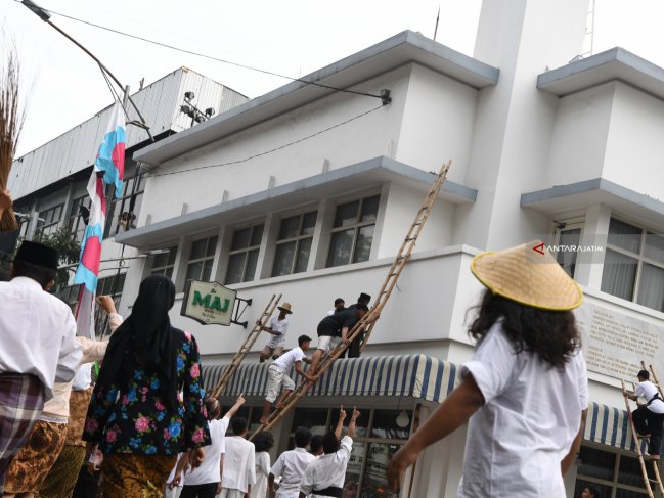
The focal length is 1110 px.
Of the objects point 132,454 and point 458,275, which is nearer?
point 132,454

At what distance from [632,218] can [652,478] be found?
464cm

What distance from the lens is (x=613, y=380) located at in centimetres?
1903

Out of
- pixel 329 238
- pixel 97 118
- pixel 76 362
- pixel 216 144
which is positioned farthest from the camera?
pixel 97 118

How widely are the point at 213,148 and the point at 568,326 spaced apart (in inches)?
923

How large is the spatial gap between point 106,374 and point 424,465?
451 inches

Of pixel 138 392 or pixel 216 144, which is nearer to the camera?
pixel 138 392

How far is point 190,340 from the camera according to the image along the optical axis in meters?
7.18

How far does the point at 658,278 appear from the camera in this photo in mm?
20846

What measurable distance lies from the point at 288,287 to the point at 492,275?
58.4 feet

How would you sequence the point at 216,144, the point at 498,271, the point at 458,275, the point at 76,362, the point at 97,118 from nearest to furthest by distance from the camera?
the point at 498,271 < the point at 76,362 < the point at 458,275 < the point at 216,144 < the point at 97,118

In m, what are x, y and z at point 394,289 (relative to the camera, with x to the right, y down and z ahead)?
(1.09, 0.71, 19.33)

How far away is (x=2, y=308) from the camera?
5942 millimetres

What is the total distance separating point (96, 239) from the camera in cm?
1421

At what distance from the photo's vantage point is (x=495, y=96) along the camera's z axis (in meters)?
21.3

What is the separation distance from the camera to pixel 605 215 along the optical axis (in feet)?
65.1

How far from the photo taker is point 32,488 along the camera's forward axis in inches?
299

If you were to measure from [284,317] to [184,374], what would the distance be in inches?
571

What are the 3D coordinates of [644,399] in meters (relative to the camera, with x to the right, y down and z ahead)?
(5.15, 2.48, 18.35)

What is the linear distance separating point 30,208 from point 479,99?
24236mm

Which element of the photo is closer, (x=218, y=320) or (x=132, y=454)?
(x=132, y=454)

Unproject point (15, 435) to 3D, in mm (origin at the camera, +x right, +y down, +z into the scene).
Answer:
(-1686, 993, 5881)

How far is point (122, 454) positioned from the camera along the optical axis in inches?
268
